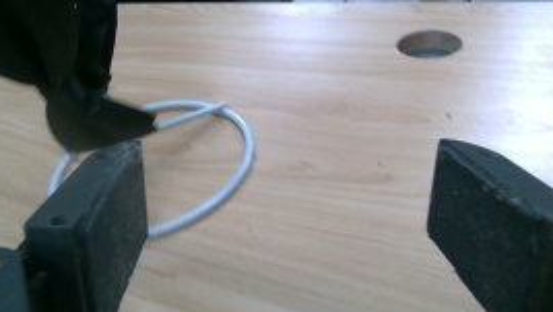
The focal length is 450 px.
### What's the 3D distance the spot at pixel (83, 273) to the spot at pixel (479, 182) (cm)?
7.1 cm

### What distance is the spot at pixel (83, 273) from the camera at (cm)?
6.7 cm

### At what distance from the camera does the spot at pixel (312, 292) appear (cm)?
20.4 cm

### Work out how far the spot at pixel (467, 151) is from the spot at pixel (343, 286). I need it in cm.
12.5 cm

